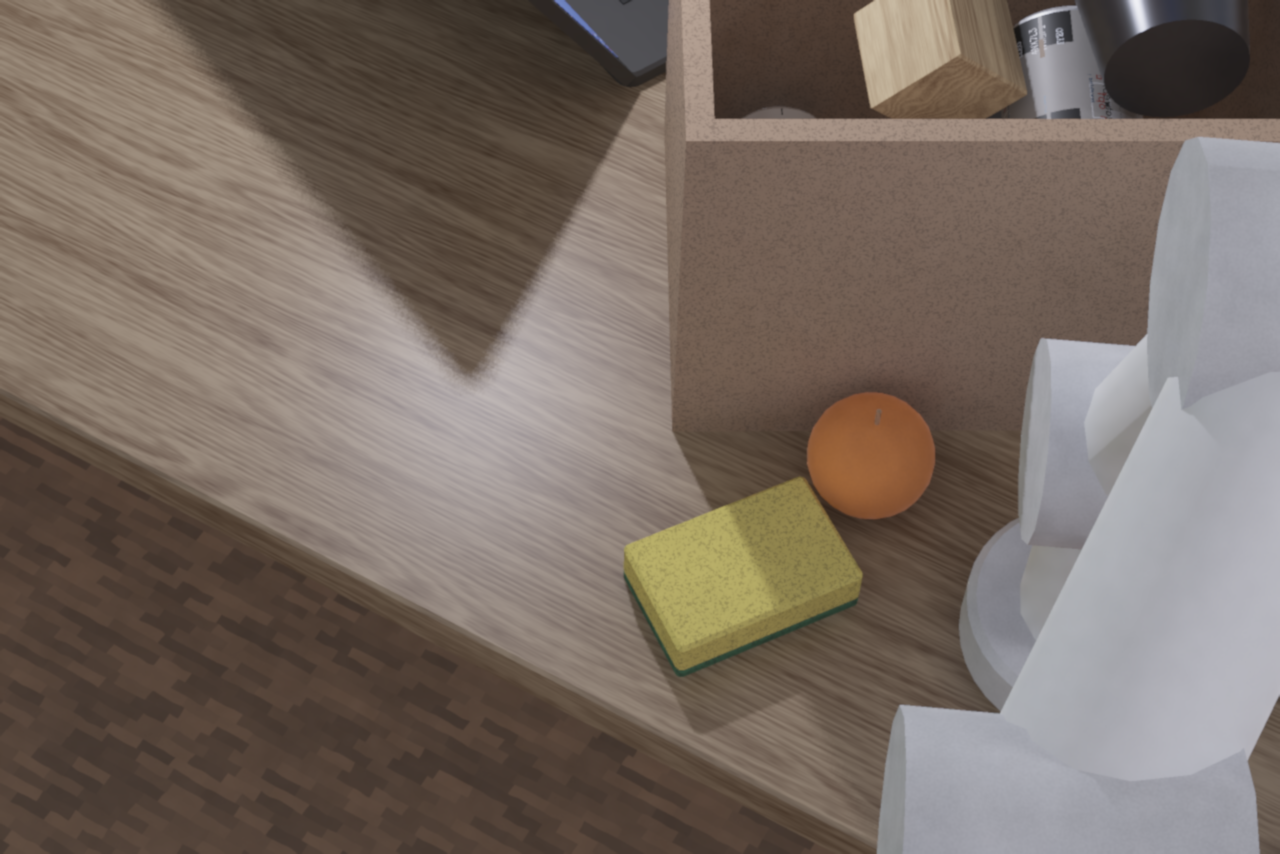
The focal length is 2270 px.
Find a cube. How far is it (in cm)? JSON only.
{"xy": [939, 58], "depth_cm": 103.7}
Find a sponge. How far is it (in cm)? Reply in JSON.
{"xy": [741, 576], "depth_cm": 105.7}
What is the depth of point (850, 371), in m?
1.094
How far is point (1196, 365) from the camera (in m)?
0.625
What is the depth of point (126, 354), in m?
1.157
